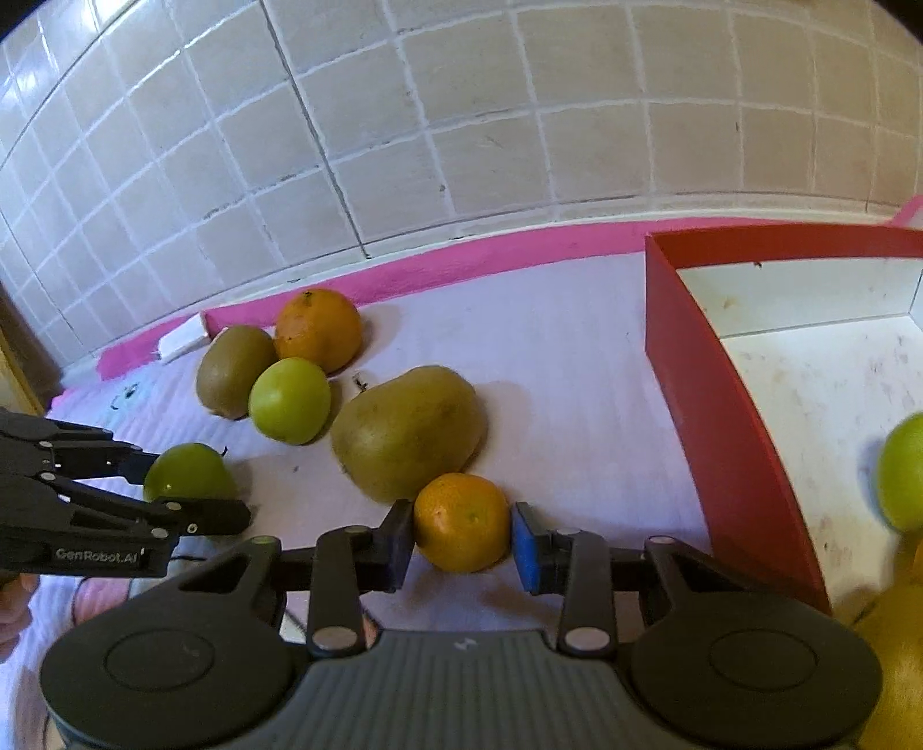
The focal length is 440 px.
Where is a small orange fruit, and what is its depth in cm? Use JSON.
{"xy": [462, 522], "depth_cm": 13.3}
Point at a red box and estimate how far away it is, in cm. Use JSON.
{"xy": [727, 416], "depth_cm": 11.4}
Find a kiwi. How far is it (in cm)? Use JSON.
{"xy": [233, 373], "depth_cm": 24.7}
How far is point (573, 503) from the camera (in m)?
0.17
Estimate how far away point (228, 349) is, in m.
0.25
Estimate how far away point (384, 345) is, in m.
0.27
